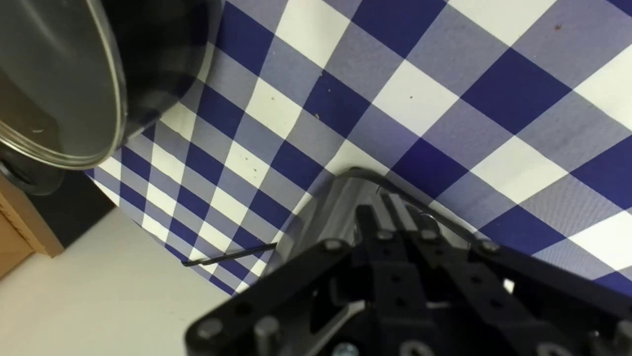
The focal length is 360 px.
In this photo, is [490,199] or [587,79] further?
[490,199]

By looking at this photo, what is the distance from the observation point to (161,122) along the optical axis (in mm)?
397

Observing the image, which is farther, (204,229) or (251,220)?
(204,229)

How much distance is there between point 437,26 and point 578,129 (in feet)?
0.359

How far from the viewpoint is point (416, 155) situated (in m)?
0.288

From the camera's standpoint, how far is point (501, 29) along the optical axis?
21.1cm

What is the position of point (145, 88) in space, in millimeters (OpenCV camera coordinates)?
(-116, -62, 246)

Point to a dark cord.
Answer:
(232,255)

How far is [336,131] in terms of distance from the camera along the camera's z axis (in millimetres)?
306

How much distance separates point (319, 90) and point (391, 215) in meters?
0.167

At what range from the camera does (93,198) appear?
3.036 feet

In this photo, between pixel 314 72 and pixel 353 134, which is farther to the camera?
pixel 353 134

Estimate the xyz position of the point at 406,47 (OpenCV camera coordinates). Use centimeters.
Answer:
(5.9, -8.8, 24.0)

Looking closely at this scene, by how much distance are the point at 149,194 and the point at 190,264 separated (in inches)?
5.55

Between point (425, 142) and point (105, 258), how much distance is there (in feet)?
2.810

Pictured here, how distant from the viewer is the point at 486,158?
265 millimetres

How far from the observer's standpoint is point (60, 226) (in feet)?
2.830

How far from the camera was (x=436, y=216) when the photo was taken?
313mm
